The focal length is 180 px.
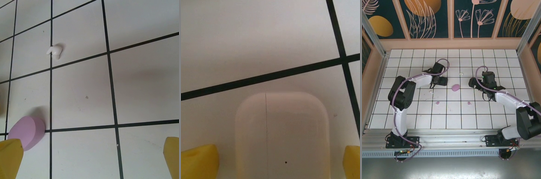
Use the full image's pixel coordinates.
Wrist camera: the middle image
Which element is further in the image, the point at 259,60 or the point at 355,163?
the point at 259,60

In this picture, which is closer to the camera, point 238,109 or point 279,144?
point 279,144

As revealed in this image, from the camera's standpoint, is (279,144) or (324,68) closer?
(279,144)

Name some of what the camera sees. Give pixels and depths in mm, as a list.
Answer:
- white case (282, 128): 75 mm

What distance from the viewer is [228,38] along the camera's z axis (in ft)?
0.33

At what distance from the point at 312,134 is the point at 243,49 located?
57 mm

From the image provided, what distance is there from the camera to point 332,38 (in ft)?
0.33

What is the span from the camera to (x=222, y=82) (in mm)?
99

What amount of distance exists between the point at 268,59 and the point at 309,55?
0.90 inches

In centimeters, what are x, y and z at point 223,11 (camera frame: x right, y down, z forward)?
(-2.5, -4.3, 10.0)

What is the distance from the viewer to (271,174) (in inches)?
2.94

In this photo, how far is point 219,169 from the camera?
9.8 cm

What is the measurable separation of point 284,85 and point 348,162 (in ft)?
0.16

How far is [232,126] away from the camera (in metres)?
0.10

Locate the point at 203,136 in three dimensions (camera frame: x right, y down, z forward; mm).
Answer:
(-35, 25, 98)

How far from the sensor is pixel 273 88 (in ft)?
0.33

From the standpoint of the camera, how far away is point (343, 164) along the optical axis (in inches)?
3.72
